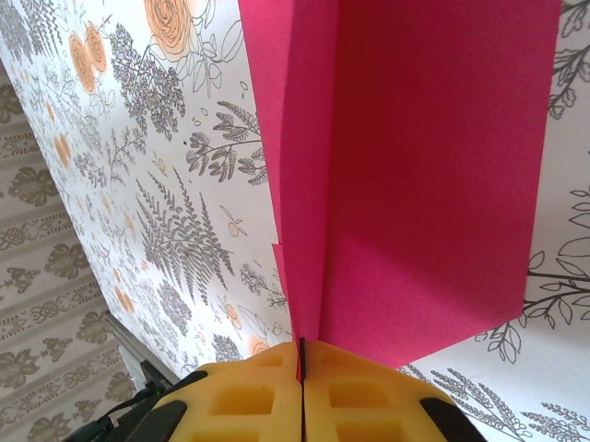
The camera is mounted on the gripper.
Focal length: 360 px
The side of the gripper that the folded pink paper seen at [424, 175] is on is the right.
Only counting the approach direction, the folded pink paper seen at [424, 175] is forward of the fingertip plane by 1.8 centimeters.
